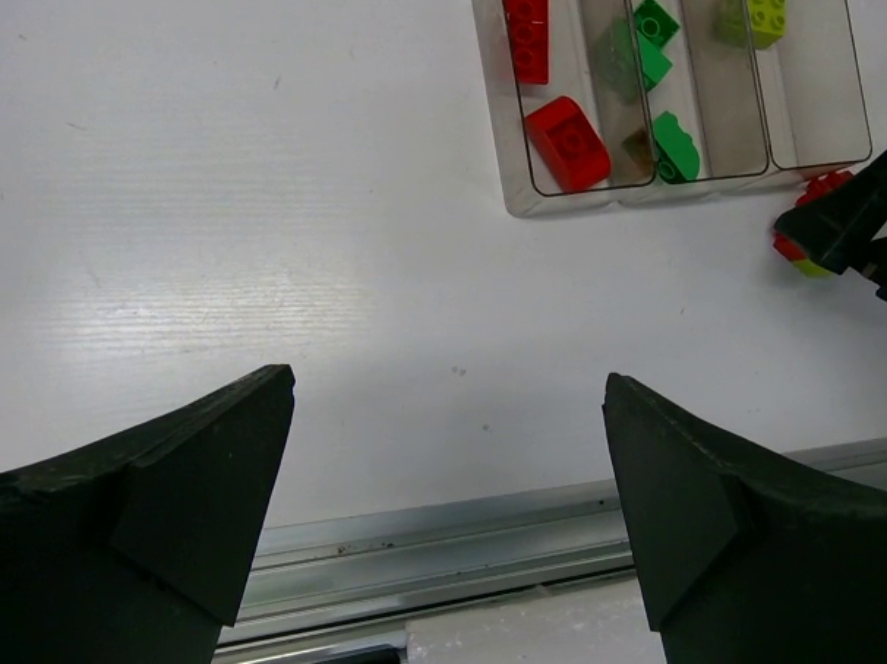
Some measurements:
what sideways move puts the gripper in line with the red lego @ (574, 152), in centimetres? 7.2 centimetres to the right
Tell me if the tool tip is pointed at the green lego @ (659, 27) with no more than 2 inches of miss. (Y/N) N
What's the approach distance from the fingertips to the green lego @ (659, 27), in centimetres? approx. 32.0 centimetres
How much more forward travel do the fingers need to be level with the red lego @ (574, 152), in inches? approx. 9.2 inches
